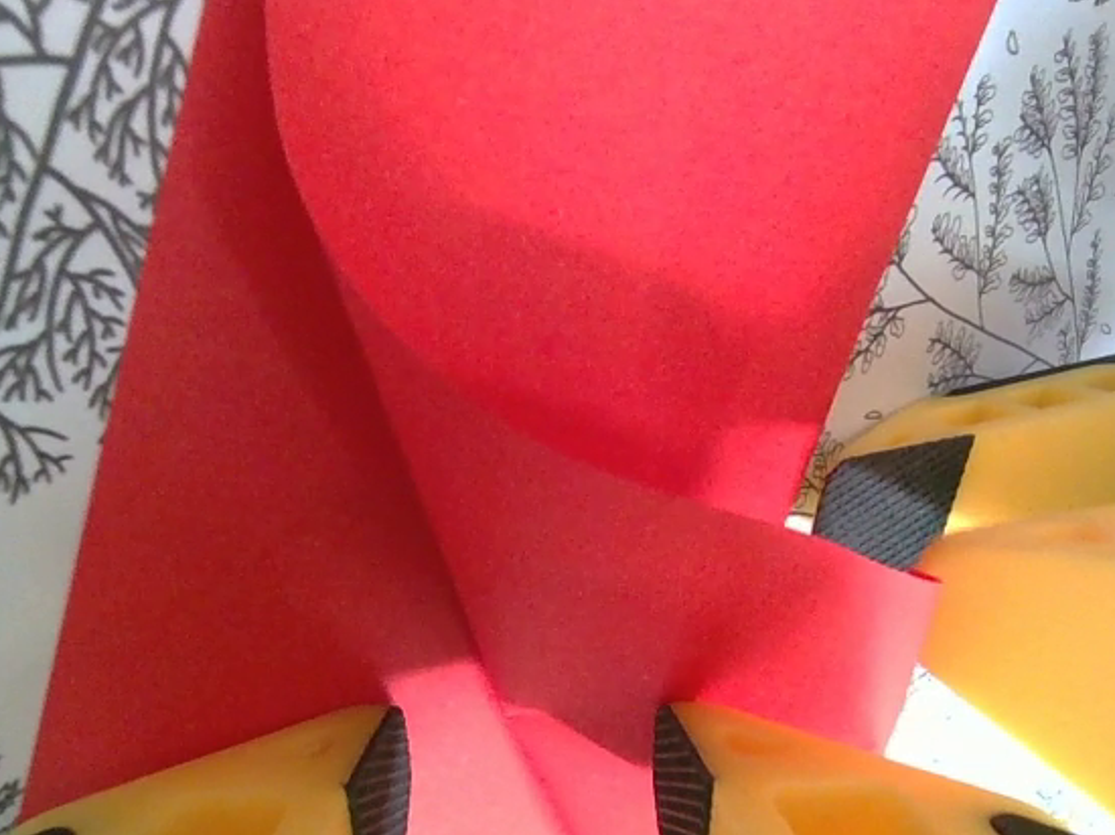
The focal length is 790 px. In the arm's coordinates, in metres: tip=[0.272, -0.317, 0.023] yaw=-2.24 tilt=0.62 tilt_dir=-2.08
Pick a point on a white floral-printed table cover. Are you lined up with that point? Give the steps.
White floral-printed table cover: pixel (25, 80)
Going straight down, the gripper lands at: (504, 711)
Offset right in the picture ≈ -0.037 m
Offset up in the picture ≈ 0.070 m
Picture right, in the arm's axes = (cos(yaw), sin(yaw)) = (cos(-2.24), sin(-2.24)) = (-0.620, -0.784)
Picture up, in the arm's axes = (-sin(yaw), cos(yaw)) = (0.784, -0.620)
Move = offset right * picture right + offset up * picture up = -0.037 * (-0.620, -0.784) + 0.070 * (0.784, -0.620) = (0.078, -0.014) m
Goal = tip + move = (0.272, -0.317) + (0.078, -0.014) = (0.350, -0.331) m
Distance to move = sqrt(0.078^2 + (-0.014)^2) = 0.079 m
Lined up (within 0.02 m)? 0.079 >= 0.02, so no
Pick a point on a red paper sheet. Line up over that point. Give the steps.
Red paper sheet: pixel (556, 163)
Going straight down, the gripper lands at: (504, 711)
Offset right in the picture ≈ 0.010 m
Offset up in the picture ≈ 0.064 m
Picture right, in the arm's axes = (cos(yaw), sin(yaw)) = (cos(-2.24), sin(-2.24)) = (-0.620, -0.784)
Picture up, in the arm's axes = (-sin(yaw), cos(yaw)) = (0.784, -0.620)
Move = offset right * picture right + offset up * picture up = 0.010 * (-0.620, -0.784) + 0.064 * (0.784, -0.620) = (0.044, -0.048) m
Goal = tip + move = (0.272, -0.317) + (0.044, -0.048) = (0.316, -0.365) m
Distance to move = sqrt(0.044^2 + (-0.048)^2) = 0.065 m
Already lined up (within 0.02 m)? 0.065 >= 0.02, so no
